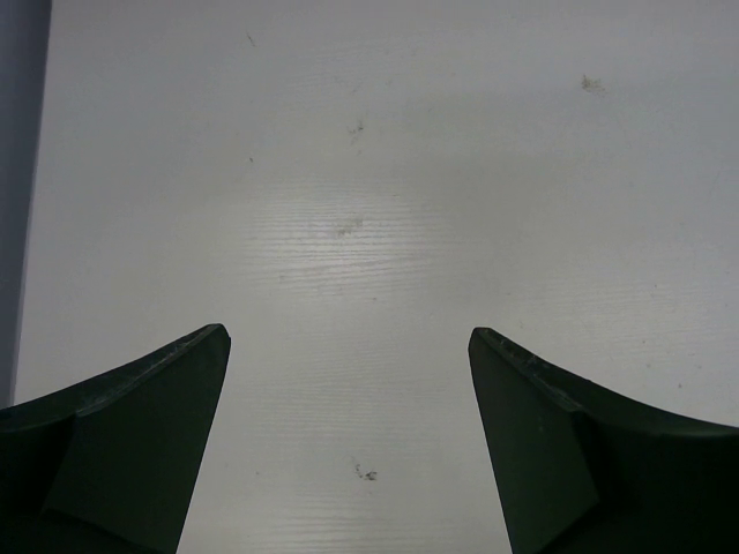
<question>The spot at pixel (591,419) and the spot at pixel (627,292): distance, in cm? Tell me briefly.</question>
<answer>Somewhere around 30.7 cm.</answer>
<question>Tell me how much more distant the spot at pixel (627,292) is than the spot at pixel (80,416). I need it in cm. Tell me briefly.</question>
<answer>25.9 cm behind.</answer>
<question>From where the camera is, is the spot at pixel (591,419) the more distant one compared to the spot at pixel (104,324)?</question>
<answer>no</answer>
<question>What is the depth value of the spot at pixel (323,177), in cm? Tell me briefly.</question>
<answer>Close to 37.0 cm.</answer>
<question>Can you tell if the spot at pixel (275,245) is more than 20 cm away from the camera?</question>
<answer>yes</answer>
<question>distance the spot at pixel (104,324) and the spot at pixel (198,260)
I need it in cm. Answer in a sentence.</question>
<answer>I'd say 9.2 cm.</answer>
